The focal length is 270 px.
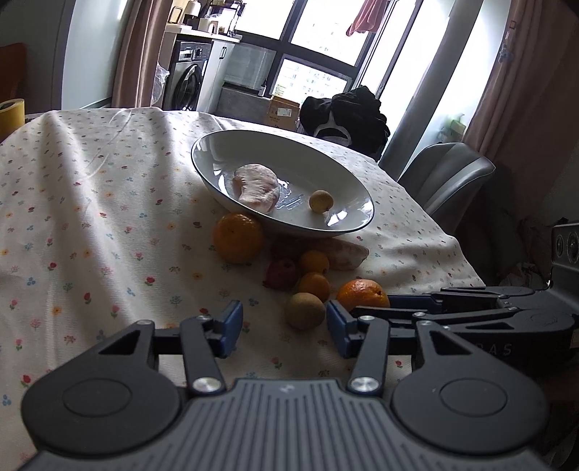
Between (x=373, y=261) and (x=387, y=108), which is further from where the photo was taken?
(x=387, y=108)

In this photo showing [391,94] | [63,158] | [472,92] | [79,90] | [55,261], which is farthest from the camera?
[391,94]

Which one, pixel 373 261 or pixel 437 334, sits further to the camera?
pixel 373 261

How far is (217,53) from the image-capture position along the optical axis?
1.814 meters

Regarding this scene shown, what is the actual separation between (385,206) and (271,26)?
2773 mm

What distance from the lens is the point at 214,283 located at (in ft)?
0.619

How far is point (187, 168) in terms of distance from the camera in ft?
0.915

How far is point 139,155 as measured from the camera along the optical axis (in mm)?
278

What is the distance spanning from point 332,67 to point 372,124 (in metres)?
1.695

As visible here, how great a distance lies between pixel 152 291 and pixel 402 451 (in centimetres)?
17.1

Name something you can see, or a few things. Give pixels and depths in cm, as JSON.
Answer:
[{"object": "white bowl", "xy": [253, 149], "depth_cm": 33.6}, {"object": "dark red fruit", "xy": [282, 274], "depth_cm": 20.0}, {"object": "pomelo segment", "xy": [257, 187], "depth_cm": 26.5}, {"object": "grey chair", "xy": [442, 178], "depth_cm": 105.5}, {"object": "brownish small fruit", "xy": [305, 311], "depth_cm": 17.5}, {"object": "small round fruit", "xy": [320, 201], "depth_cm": 29.1}]

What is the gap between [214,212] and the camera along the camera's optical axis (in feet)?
0.800

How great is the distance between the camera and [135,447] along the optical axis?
0.036 metres

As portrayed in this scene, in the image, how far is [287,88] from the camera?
2542mm

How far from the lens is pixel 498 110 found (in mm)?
830

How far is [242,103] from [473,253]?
2.487m

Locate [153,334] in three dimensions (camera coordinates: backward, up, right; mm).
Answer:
(-82, -33, -46)

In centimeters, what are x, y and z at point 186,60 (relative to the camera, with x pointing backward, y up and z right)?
(-133.8, 114.6, -62.4)
